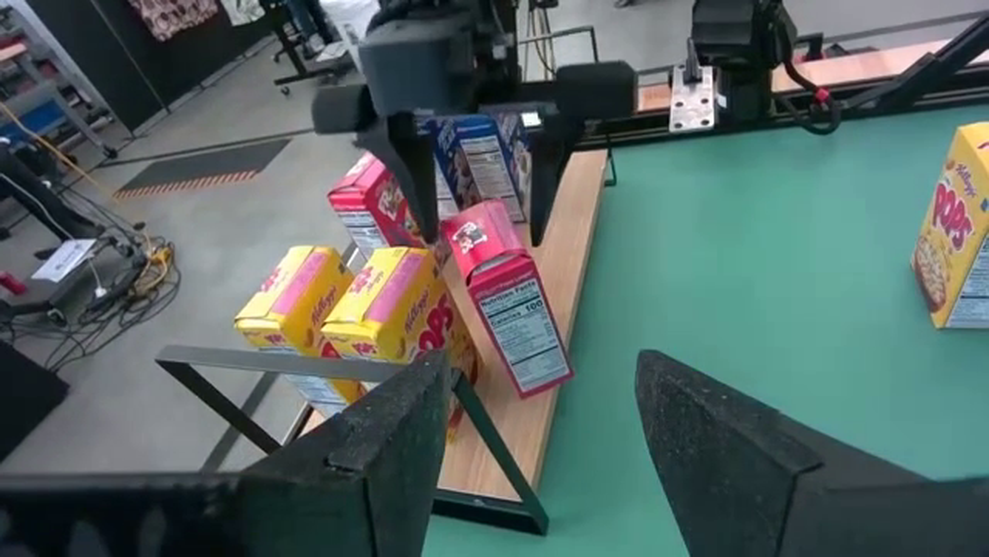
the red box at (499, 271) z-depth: 27.9 centimeters
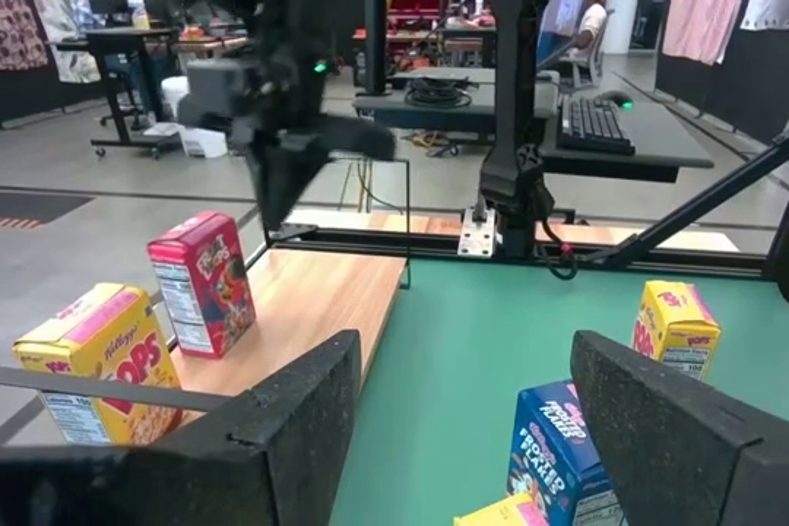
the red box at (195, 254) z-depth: 40.9 centimeters
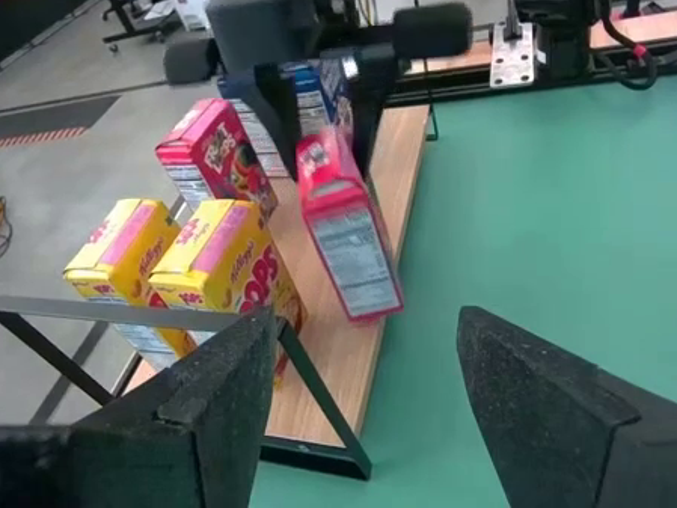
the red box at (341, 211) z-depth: 28.4 centimeters
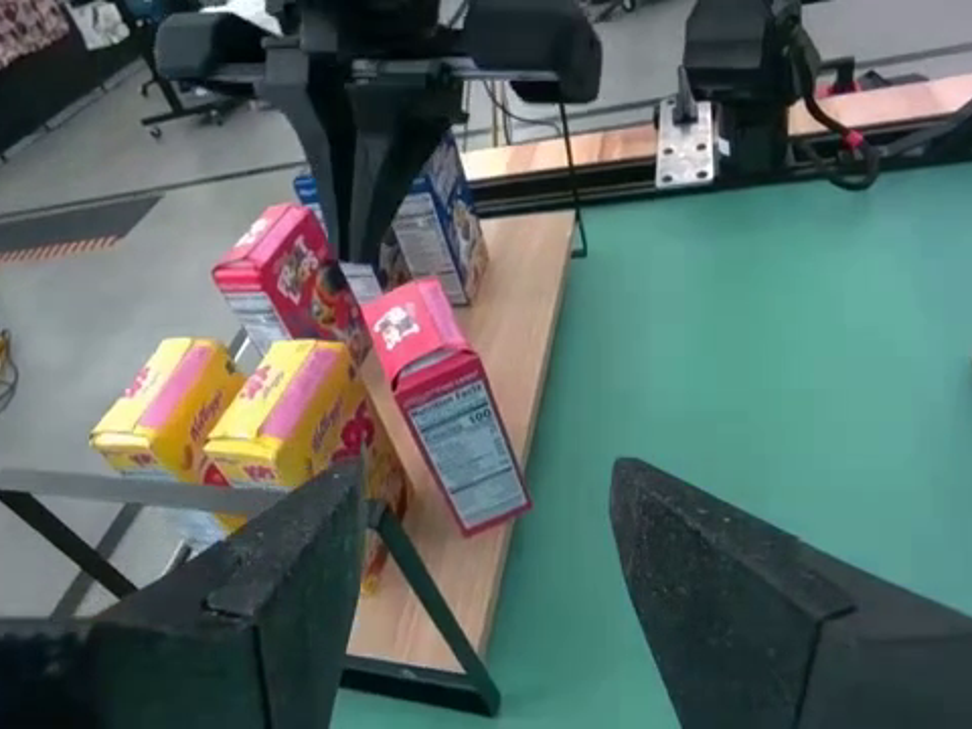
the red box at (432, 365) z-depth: 28.3 centimeters
